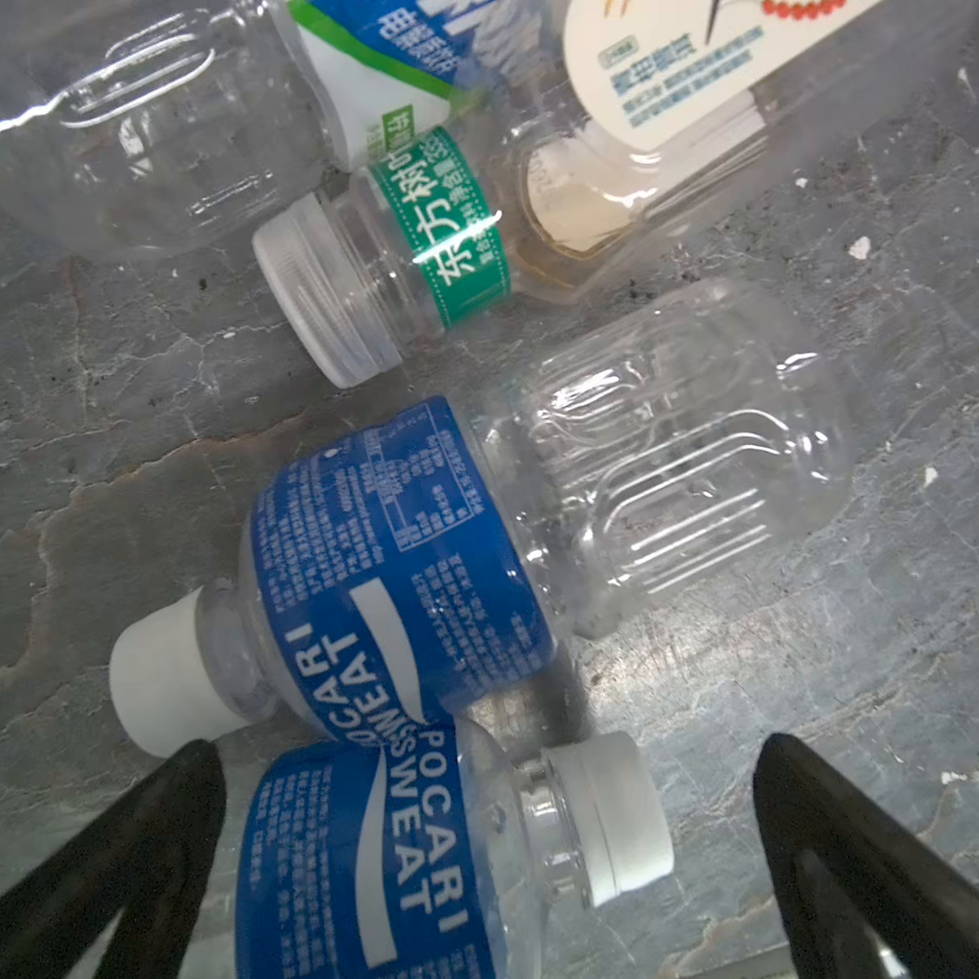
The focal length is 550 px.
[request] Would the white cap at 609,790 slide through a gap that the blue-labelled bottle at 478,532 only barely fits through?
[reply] yes
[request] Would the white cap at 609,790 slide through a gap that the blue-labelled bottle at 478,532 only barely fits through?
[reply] yes
